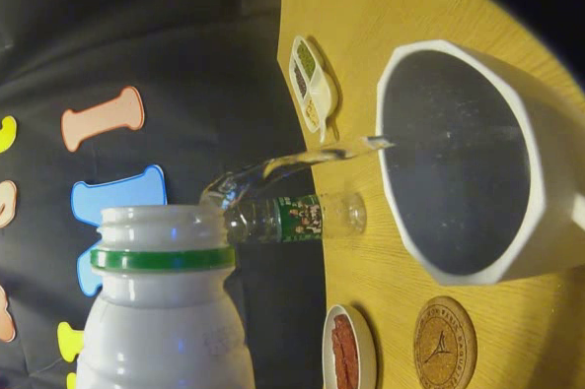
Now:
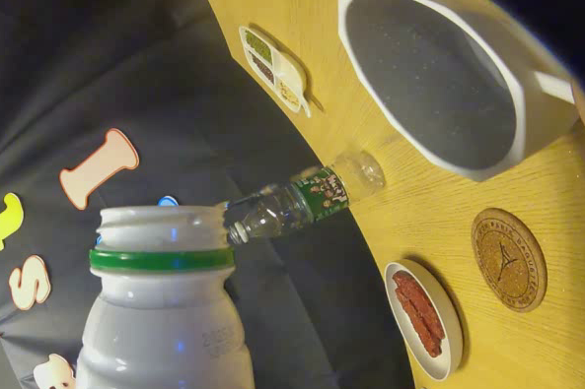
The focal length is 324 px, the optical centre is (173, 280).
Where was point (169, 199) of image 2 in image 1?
[156, 168]
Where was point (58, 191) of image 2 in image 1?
[56, 128]
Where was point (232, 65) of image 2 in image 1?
[273, 67]
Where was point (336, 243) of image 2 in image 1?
[295, 262]
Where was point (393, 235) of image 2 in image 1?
[350, 281]
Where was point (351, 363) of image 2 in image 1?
[264, 376]
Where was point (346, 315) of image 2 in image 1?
[277, 331]
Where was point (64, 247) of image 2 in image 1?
[42, 181]
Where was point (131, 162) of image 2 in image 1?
[135, 122]
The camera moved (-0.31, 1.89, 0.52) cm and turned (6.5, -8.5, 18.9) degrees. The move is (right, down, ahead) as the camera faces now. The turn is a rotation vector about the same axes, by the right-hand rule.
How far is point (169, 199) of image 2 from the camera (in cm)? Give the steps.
In image 1: (156, 168)
Lens distortion: too large to triangulate
Depth by eye ≈ 81.3 cm
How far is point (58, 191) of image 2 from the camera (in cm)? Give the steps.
In image 1: (56, 128)
Lens distortion: too large to triangulate
Depth by eye ≈ 93.0 cm
